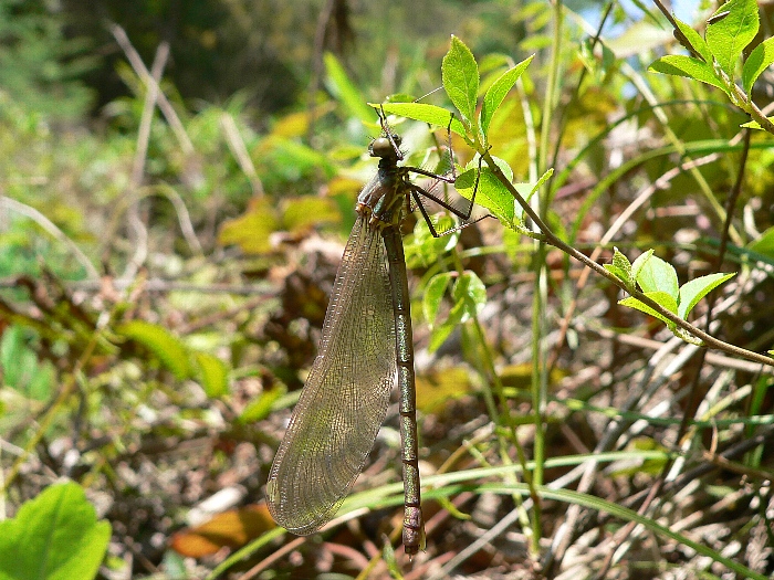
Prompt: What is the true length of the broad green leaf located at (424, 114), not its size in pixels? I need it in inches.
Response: Roughly 0.5 inches

